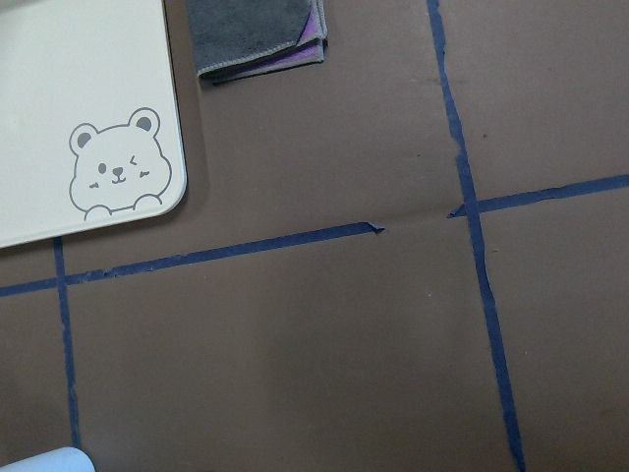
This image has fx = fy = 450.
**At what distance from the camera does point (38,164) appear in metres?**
0.468 meters

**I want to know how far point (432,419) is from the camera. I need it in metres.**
0.370 meters

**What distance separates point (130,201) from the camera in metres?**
0.442 meters

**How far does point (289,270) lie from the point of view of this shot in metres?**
0.405 meters

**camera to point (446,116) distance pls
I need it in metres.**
0.386 meters

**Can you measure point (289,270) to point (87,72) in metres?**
0.295 meters

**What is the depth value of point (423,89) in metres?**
0.392 meters

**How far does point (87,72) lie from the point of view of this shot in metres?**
0.465 meters

